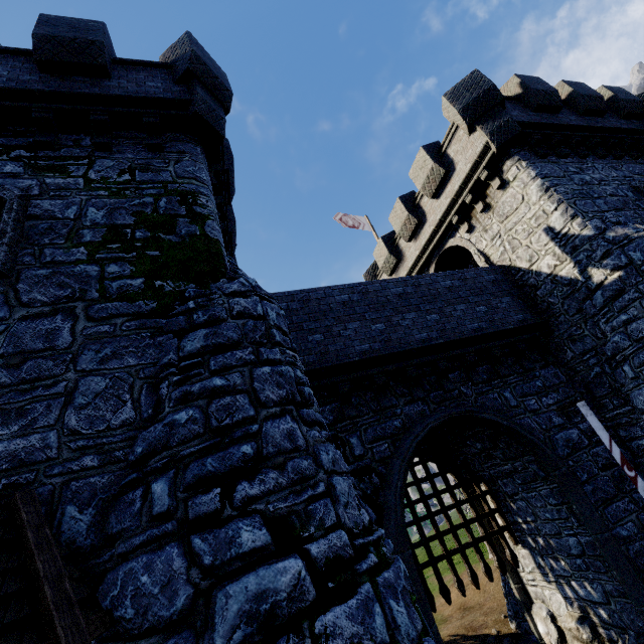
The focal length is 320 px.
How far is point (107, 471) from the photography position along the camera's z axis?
372 centimetres

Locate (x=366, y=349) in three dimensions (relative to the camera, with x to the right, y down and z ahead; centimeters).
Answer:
(120, 74, 866)

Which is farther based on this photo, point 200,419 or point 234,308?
point 234,308

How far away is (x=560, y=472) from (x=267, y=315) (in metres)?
8.42

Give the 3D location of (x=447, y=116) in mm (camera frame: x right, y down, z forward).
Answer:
(4994, -8203, 12836)

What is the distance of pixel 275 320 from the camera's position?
545 centimetres

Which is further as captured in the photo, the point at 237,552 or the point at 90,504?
the point at 90,504

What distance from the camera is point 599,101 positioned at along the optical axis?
12.8 m

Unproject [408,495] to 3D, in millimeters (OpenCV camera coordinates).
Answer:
(2678, 5403, 10023)

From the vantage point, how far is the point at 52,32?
7.11 metres

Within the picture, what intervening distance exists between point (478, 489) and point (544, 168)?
10.7m

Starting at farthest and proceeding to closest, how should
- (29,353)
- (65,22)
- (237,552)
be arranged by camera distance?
(65,22) > (29,353) > (237,552)

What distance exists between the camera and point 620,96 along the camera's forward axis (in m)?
13.4

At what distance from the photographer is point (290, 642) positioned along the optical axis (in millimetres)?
2725

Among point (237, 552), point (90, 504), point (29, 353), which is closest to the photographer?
point (237, 552)

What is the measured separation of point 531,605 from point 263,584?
11609mm

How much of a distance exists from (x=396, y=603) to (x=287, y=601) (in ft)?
4.09

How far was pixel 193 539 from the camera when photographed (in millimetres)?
3115

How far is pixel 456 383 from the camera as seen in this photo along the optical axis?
9.18m

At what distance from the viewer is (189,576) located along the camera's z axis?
2.97 m

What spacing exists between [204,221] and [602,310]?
10.6 meters

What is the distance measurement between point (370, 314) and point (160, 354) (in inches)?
239

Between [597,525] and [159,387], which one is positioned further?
[597,525]
